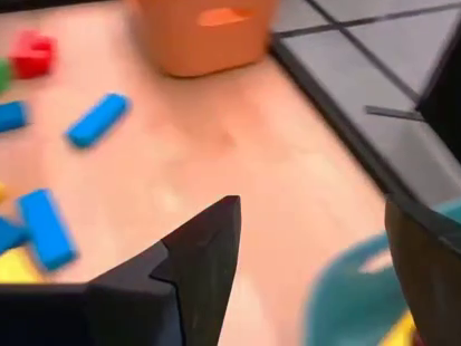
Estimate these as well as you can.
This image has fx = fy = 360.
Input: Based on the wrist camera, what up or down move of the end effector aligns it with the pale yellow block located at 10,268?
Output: 12.9cm down.
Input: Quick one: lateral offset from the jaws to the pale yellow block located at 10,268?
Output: 21.8cm to the left.
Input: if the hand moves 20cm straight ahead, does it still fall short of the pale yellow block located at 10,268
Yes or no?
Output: No.
